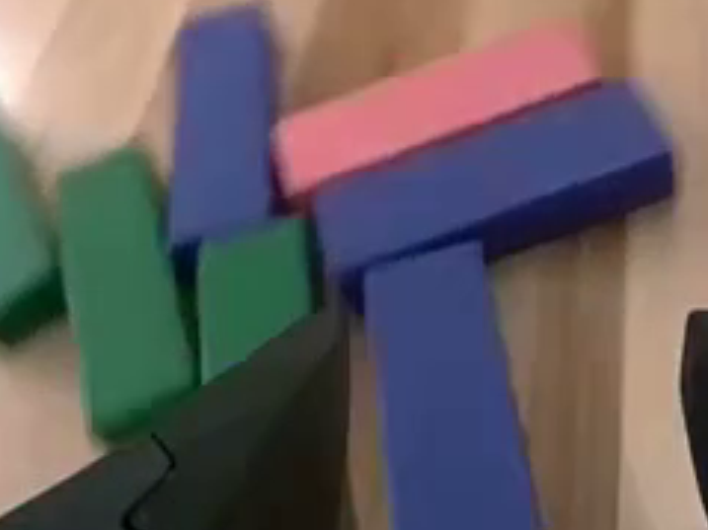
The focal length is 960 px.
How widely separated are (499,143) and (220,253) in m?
0.06

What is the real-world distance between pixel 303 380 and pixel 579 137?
129 millimetres

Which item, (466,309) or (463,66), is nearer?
(466,309)

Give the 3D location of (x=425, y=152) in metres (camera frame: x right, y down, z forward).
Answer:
(0.016, -0.025, 0.211)

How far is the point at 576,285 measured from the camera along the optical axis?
0.645ft

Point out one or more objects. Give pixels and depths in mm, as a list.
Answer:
- blue-purple block (457,436): 174 mm

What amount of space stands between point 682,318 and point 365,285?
6.4 centimetres

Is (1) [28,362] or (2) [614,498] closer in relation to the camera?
(2) [614,498]

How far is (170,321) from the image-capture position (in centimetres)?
20.5

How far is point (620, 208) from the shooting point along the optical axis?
200 millimetres

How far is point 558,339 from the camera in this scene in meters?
0.19

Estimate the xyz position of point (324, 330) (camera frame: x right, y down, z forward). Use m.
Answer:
(-0.003, 0.006, 0.100)

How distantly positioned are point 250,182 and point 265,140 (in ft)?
0.04

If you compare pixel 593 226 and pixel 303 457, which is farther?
pixel 593 226

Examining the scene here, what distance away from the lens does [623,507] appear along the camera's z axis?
0.17 metres

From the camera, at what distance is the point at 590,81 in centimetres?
20.8

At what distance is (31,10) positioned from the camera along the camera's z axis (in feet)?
1.01

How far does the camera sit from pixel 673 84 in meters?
0.22
